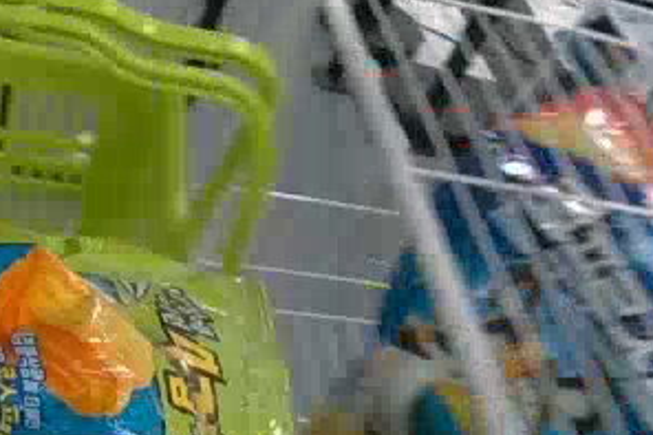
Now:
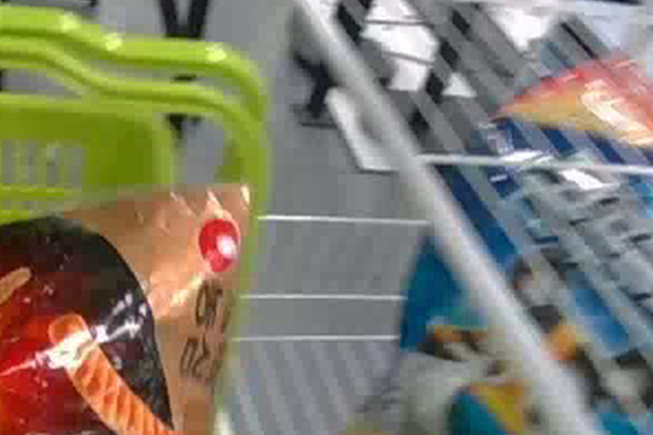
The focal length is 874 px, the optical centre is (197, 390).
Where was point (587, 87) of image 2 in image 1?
[588, 115]
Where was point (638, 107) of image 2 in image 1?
[632, 140]
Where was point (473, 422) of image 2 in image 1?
[433, 418]
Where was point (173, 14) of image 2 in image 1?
out of view
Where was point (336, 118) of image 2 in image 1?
[355, 85]
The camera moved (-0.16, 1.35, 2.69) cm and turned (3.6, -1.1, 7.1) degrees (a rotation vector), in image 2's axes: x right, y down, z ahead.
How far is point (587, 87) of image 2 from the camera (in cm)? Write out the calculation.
In image 1: (588, 115)
Lens distortion: small
Without the rotation = (588, 115) rotated by (-3.6, 1.1, -7.1) degrees = (567, 126)
Shift in y = 126 - 87 = 39 px
Pixels from centre = 126 - 390 = -264 px
Depth = (focal length × move down - pixels from centre × move ahead) / shift = (874 × 1.35 - (-264) × 2.69) / 39 = (1179.9 - (-710.16)) / 39 = 1890.06 / 39 = 48.5 cm
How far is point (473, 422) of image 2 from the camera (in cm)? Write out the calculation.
In image 1: (433, 418)
Lens distortion: small
Without the rotation = (433, 418) rotated by (-3.6, 1.1, -7.1) degrees = (457, 443)
Shift in y = 443 - 422 = 21 px
Pixels from centre = 443 - 390 = 53 px
Depth = (focal length × move down - pixels from centre × move ahead) / shift = (874 × 1.35 - 53 × 2.69) / 21 = (1179.9 - 142.57) / 21 = 1037.33 / 21 = 49.4 cm
